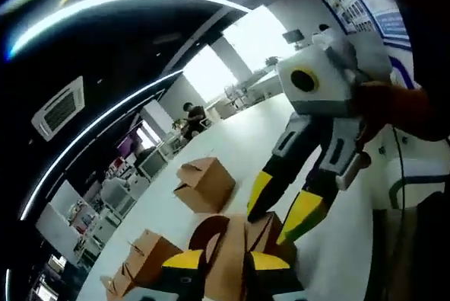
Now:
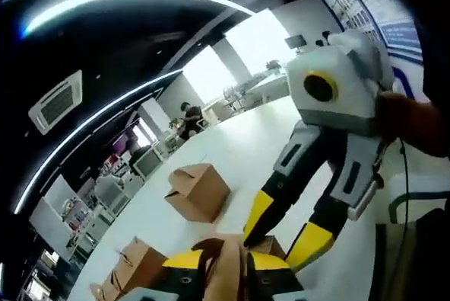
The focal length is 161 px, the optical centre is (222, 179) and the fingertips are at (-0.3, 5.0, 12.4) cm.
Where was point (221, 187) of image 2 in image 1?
[226, 179]
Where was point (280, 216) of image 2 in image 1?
[279, 194]
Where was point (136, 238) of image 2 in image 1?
[147, 230]
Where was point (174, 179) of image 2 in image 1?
[182, 173]
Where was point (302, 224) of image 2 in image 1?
[296, 193]
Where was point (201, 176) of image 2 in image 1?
[208, 168]
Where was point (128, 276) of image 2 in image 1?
[139, 265]
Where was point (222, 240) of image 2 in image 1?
[228, 218]
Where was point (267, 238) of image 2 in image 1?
[268, 214]
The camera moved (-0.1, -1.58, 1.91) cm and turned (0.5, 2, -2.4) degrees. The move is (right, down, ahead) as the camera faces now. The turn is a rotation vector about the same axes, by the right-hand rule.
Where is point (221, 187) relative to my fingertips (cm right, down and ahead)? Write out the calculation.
In image 1: (226, 179)
Lens distortion: small
Corrected for the turn = (226, 179) rotated by (-0.5, -2, 2.4) degrees = (220, 180)
Shift in y = 180 - 187 = -7 px, too small to triangulate
Depth by eye ≈ 35.3 cm
Right of the camera = (x - centre x) * depth / focal length = (221 - 222) * 35.3 / 161 = -0.2 cm
Down from the camera = (y - centre y) * depth / focal length = (187 - 179) * 35.3 / 161 = 1.8 cm
Offset = (right, down, depth) - fingertips = (-0.2, 1.8, 35.3) - (-0.3, 5.0, 12.4) = (0.1, -3.2, 22.9) cm
Between the fingers? no
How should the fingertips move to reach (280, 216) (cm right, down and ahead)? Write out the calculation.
In image 1: (279, 194)
Lens distortion: too large to triangulate
Depth by eye ≈ 13.2 cm
Right of the camera ≈ 5.1 cm
Down from the camera ≈ 3.3 cm
Offset = (right, down, depth) - fingertips = (5.1, 3.3, 13.2) - (-0.3, 5.0, 12.4) = (5.4, -1.7, 0.8) cm
Between the fingers? no
